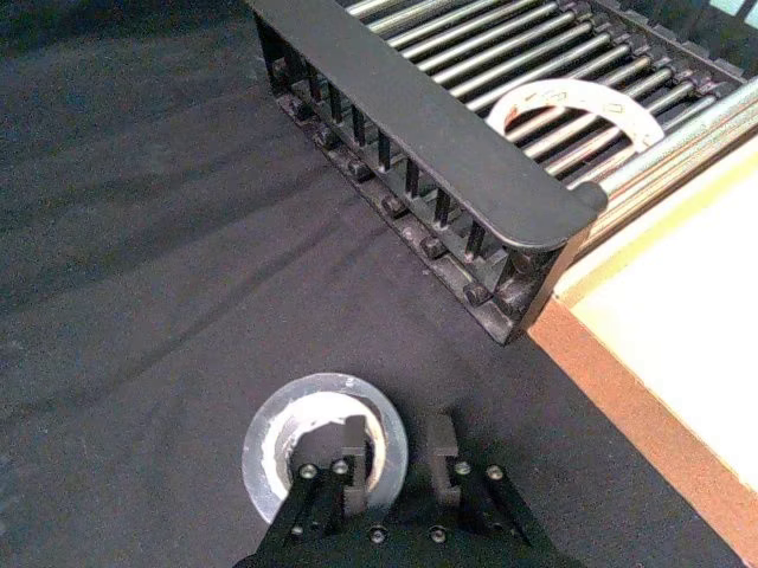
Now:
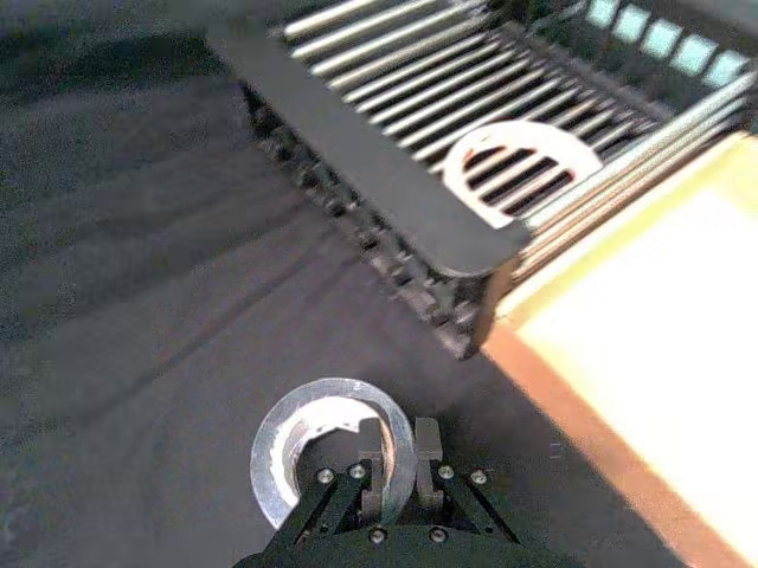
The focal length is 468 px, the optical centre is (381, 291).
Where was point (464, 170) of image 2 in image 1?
[507, 132]
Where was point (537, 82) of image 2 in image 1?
[587, 35]
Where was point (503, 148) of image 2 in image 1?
[552, 108]
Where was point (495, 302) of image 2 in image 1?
[557, 278]
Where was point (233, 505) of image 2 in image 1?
[248, 501]
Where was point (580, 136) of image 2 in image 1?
[635, 98]
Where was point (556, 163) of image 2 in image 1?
[611, 126]
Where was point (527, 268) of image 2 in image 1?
[591, 240]
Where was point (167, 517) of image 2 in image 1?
[174, 512]
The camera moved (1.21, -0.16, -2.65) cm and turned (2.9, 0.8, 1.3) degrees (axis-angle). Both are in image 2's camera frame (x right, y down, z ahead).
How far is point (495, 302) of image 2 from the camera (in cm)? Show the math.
In image 1: (557, 278)
Lens distortion: small
Without the rotation = (557, 278) rotated by (-2.9, -0.8, -1.3) degrees = (549, 298)
Parallax in x = 549 - 495 = 54 px
Pixels from centre = 549 - 381 = 168 px
Depth = (focal length * move right - pixels from centre * move ahead) / parallax = (468 * 1.21 - 168 * (-2.65)) / 54 = (566.28 - (-445.2)) / 54 = 1011.48 / 54 = 18.7 cm
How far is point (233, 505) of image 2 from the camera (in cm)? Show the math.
In image 1: (248, 501)
Lens distortion: small
Without the rotation = (248, 501) rotated by (-2.9, -0.8, -1.3) degrees = (243, 534)
Parallax in y = 534 - 505 = 29 px
Pixels from centre = 534 - 291 = 243 px
Depth = (focal length * move down - pixels from centre * move ahead) / parallax = (468 * (-0.16) - 243 * (-2.65)) / 29 = (-74.88 - (-643.95)) / 29 = 569.07 / 29 = 19.6 cm
